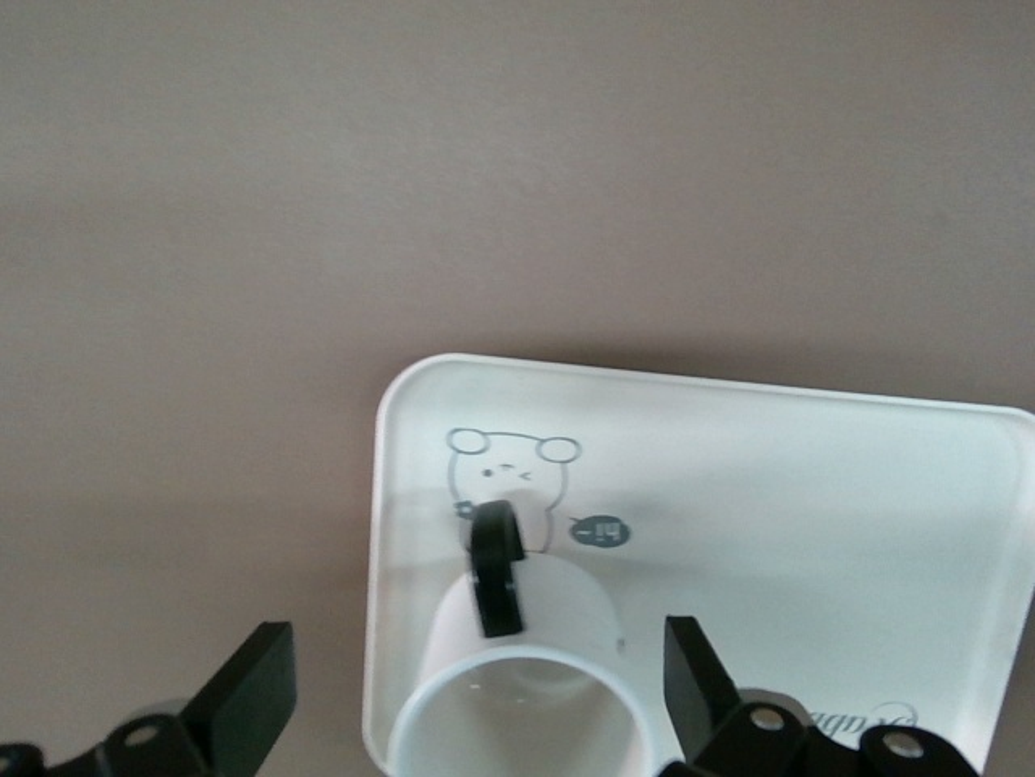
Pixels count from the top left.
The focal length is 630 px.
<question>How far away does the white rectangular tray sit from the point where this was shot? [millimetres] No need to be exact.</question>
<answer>roughly 297 mm</answer>
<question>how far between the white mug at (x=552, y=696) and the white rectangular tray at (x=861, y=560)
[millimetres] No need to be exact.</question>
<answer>roughly 163 mm</answer>
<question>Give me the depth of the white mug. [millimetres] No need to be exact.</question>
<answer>roughly 307 mm</answer>
